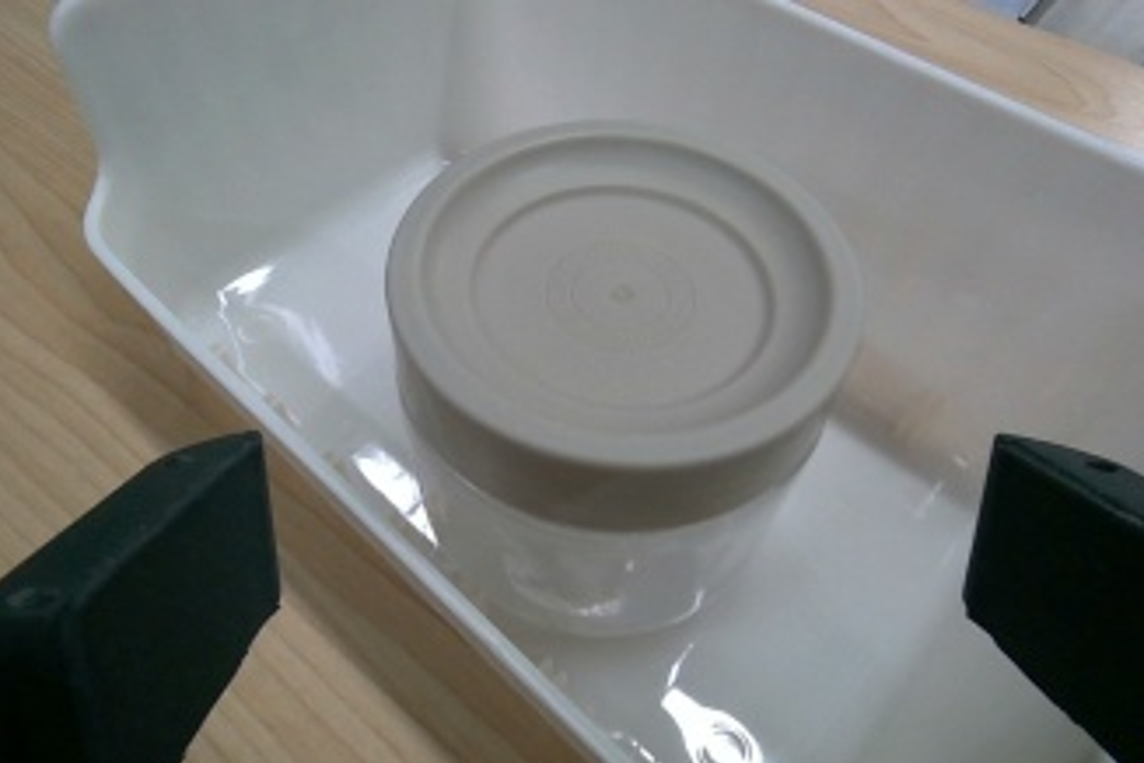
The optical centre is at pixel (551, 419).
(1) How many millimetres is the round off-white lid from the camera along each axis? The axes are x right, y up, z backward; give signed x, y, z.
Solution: [13, 22, -131]
